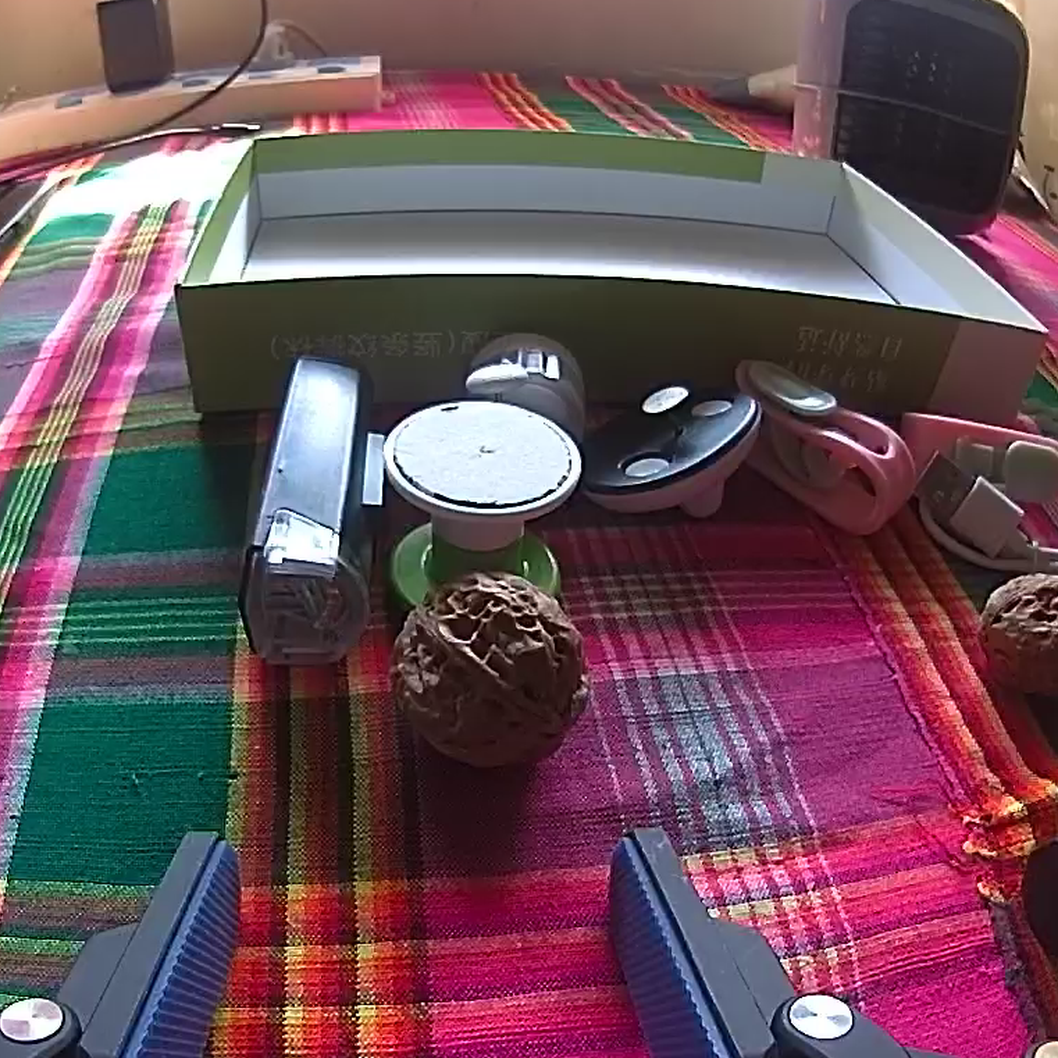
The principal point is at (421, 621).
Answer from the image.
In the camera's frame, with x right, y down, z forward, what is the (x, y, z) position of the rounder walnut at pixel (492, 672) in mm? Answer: (10, 5, 123)
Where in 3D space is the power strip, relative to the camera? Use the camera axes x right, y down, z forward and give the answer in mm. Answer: (-220, -315, 424)
